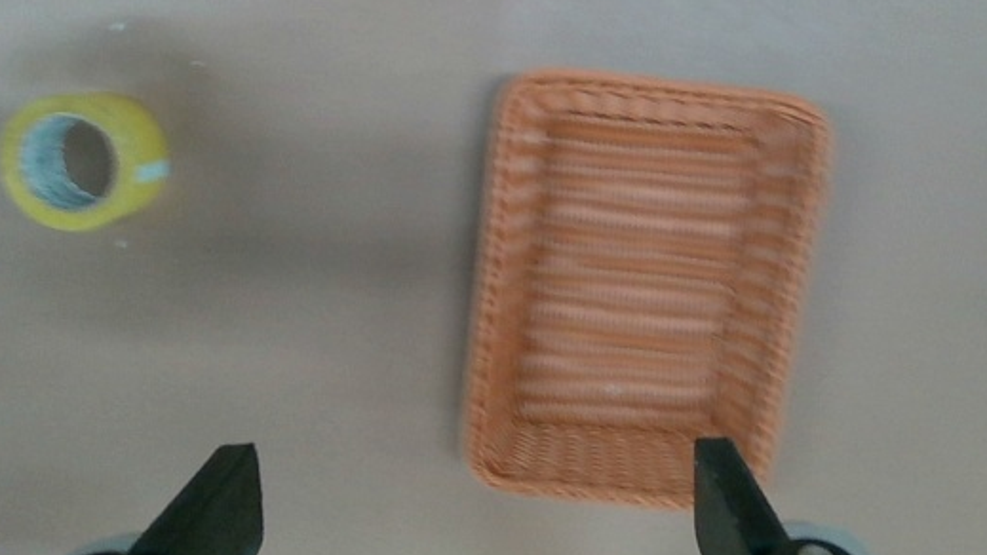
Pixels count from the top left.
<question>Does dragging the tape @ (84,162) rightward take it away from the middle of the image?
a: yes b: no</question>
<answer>b</answer>
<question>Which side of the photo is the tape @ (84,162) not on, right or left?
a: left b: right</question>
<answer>b</answer>
